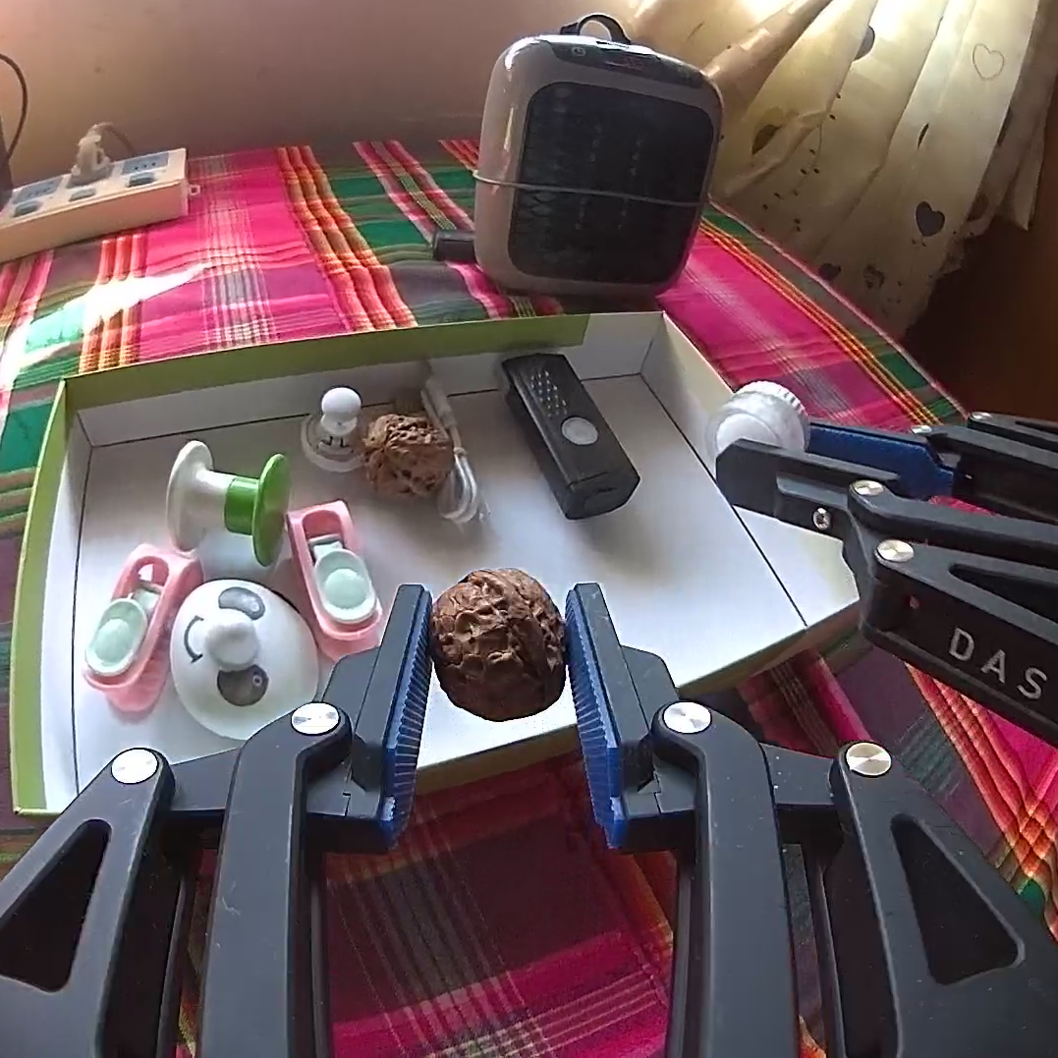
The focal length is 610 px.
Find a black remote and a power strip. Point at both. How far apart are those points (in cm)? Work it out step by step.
Black remote: pixel (585, 466), depth ≈ 19.7 cm
Power strip: pixel (143, 191), depth ≈ 30.4 cm
Gap across the image ≈ 29.7 cm
Depth gap = 30.4 - 19.7 = 10.7 cm
Straight-line distance = √(gap across the image² + depth gap²) = √(29.7² + 10.7²) = 31.6 cm
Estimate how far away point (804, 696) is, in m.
0.17
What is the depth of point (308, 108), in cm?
45.2
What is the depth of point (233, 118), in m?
0.43
